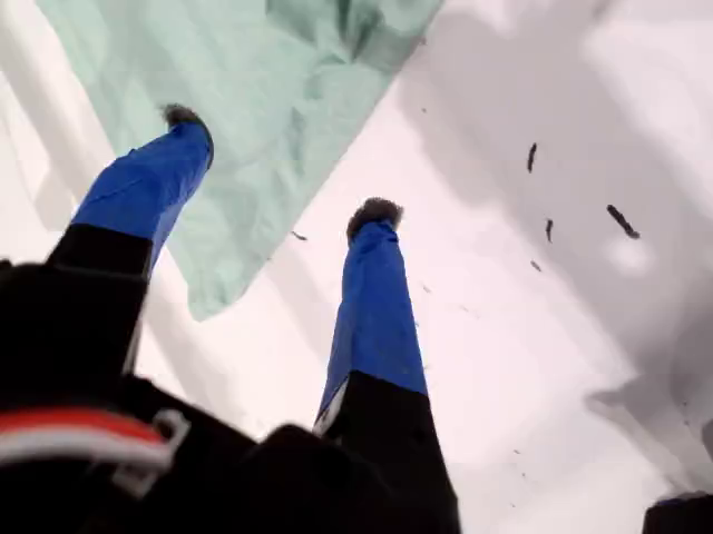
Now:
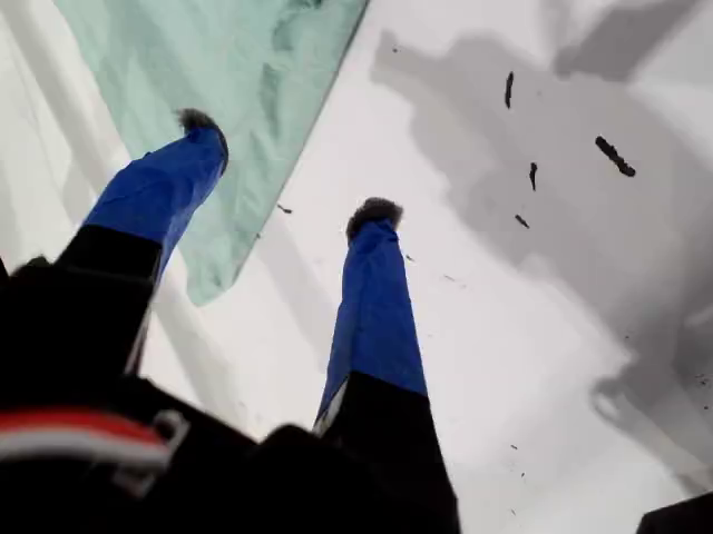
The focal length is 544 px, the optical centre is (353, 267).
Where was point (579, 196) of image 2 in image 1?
[590, 249]
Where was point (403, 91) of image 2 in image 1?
[431, 146]
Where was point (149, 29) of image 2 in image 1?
[157, 55]
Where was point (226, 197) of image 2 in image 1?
[236, 221]
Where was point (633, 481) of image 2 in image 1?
[622, 480]
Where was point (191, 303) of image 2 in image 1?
[191, 317]
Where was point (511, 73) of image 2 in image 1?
[535, 144]
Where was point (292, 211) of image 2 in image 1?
[307, 239]
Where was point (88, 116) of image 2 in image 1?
[75, 128]
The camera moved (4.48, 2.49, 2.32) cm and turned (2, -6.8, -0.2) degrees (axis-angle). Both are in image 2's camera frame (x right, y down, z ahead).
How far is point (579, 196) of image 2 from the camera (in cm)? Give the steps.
In image 1: (590, 249)
Lens distortion: small
Corrected for the turn = (590, 249) rotated by (-2, 6.8, 0.2) degrees = (671, 268)
Shift in x = 671 - 579 = 92 px
Pixels from centre = 671 - 353 = 318 px
Depth = (focal length × move right - pixels from centre × move ahead) / shift = (544 × 4.48 - 318 × 2.32) / 92 = (2437.12 - 737.76) / 92 = 1699.36 / 92 = 18.5 cm
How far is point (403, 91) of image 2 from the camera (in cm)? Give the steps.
In image 1: (431, 146)
Lens distortion: small
Corrected for the turn = (431, 146) rotated by (-2, 6.8, 0.2) degrees = (498, 163)
Shift in x = 498 - 403 = 95 px
Pixels from centre = 498 - 353 = 145 px
Depth = (focal length × move right - pixels from centre × move ahead) / shift = (544 × 4.48 - 145 × 2.32) / 95 = (2437.12 - 336.4) / 95 = 2100.72 / 95 = 22.1 cm
